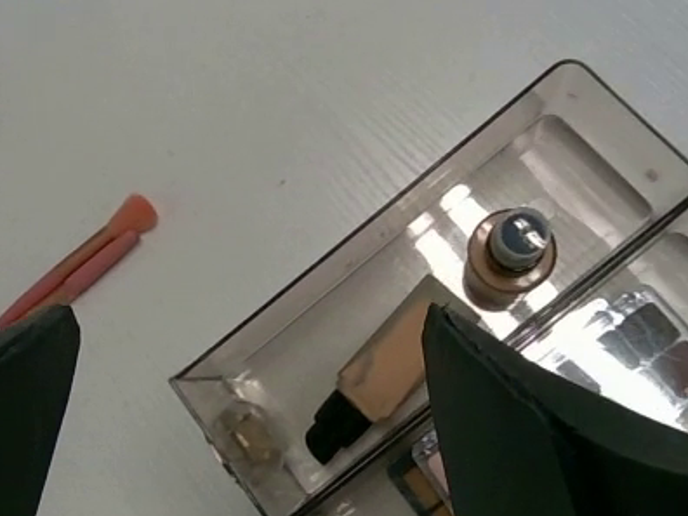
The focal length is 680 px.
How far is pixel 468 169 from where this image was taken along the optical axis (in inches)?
14.17

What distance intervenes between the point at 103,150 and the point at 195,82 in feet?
0.228

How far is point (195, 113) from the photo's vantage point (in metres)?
0.394

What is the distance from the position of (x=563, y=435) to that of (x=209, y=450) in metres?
0.297

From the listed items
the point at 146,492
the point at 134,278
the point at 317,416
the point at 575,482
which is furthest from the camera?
the point at 134,278

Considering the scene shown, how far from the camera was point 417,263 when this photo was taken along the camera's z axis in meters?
0.354

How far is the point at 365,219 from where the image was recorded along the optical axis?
0.364 m

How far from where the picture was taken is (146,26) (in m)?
0.411

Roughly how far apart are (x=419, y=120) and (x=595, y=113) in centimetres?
8.7

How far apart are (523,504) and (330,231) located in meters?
0.275

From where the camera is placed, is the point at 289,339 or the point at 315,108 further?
the point at 315,108

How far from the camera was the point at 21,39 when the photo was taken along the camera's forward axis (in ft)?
1.399

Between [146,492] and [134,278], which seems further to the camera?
[134,278]

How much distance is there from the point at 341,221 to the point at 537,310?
0.354 feet

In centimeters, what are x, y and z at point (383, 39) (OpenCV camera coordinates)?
(2.1, -12.2, 38.2)

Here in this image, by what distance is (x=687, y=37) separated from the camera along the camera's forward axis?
355mm

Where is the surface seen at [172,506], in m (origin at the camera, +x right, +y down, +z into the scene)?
(-0.090, 0.130, 0.351)

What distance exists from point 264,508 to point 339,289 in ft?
0.381

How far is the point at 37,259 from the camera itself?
1.288 ft

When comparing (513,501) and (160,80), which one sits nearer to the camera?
(513,501)

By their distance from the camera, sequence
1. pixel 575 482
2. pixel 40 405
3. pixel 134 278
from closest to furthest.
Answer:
pixel 575 482, pixel 40 405, pixel 134 278

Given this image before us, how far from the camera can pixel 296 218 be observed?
37.1cm

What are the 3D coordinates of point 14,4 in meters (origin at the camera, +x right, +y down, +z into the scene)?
(-0.221, -0.171, 0.434)
